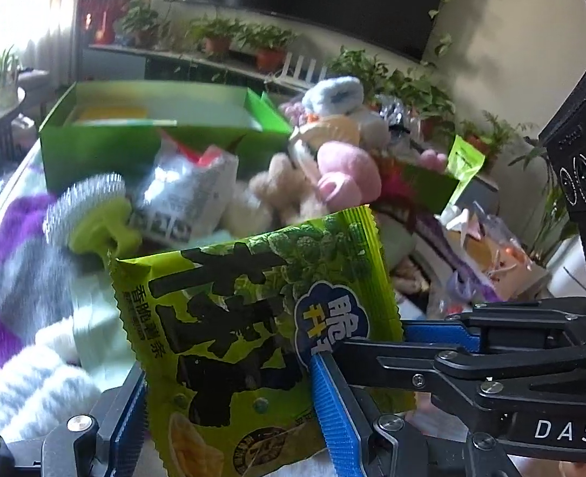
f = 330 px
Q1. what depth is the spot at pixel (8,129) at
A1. roughly 69.2 centimeters

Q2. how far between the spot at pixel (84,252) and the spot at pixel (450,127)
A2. roughly 148.1 centimeters

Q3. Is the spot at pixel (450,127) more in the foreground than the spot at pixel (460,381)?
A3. no

